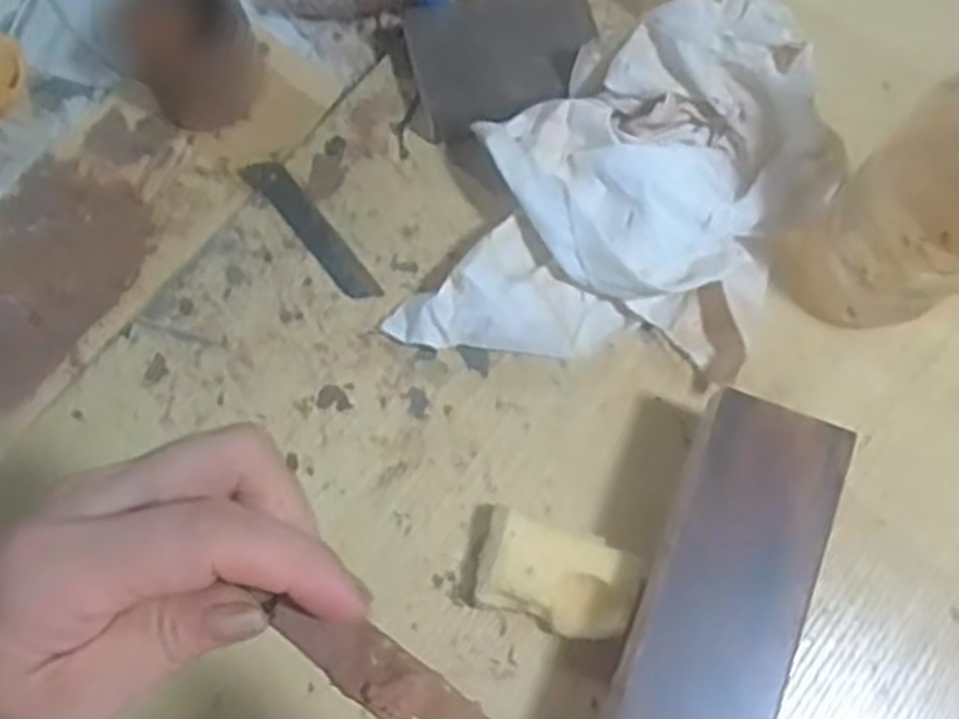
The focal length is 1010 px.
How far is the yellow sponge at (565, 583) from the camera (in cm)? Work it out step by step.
Endpoints: (475, 551), (636, 607)
Real size ≈ 7.9 cm
Size in pixels = √((636 − 475)² + (607 − 551)²) = 170 px
Depth = focal length × real size ÷ size in pixels = 1010 × 7.9 ÷ 170 = 46.9 cm
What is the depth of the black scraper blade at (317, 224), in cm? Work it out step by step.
Endpoints: (255, 163), (372, 299)
Real size ≈ 9.5 cm
Size in pixels = √((372 − 255)² + (299 − 163)²) = 179 px
Depth = focal length × real size ÷ size in pixels = 1010 × 9.5 ÷ 179 = 53.6 cm
